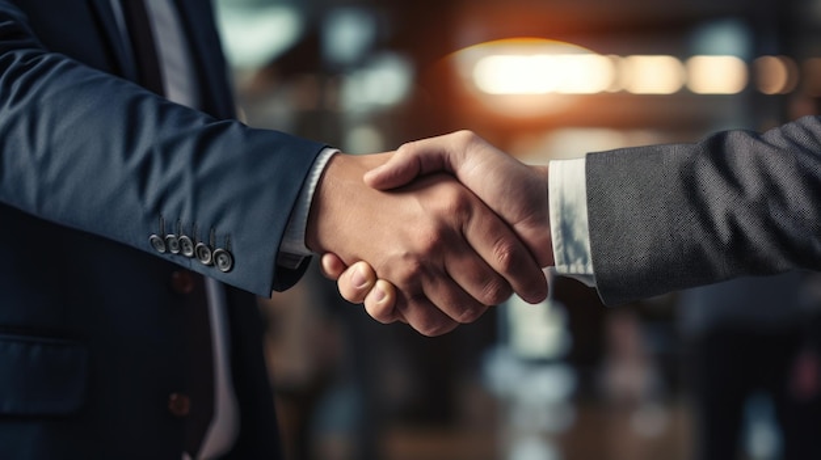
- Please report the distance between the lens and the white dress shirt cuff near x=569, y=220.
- The depth is 1.084 meters.
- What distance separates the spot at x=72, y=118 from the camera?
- Close to 1.025 meters.
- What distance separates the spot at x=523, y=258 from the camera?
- Approximately 1.088 meters.
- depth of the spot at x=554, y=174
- It's 1.094 meters away.
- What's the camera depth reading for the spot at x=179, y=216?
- The depth is 1.029 meters.
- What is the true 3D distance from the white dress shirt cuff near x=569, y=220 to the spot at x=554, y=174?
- That's roughly 0.035 meters.
